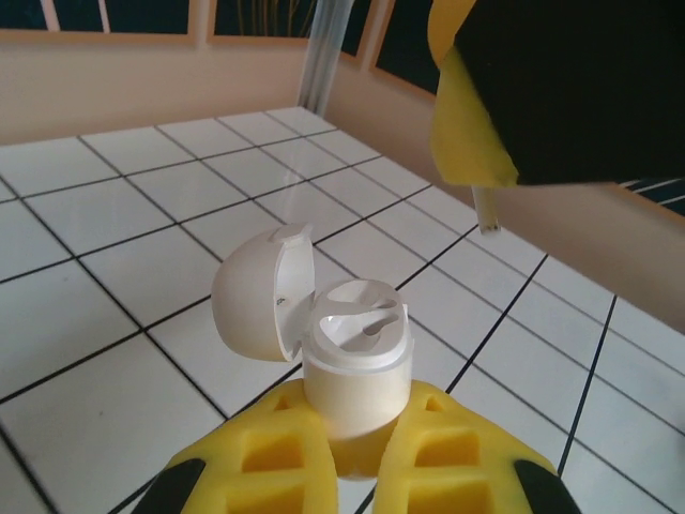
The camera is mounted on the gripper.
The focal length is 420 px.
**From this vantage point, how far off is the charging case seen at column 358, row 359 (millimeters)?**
73 millimeters

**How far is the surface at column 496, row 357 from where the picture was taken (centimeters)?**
40.6 centimeters

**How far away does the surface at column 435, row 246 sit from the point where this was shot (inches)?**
21.0 inches

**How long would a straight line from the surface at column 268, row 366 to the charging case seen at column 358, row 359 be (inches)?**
10.6 inches

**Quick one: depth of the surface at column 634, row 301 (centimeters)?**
61.6 centimeters

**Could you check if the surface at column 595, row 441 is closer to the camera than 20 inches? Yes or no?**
yes

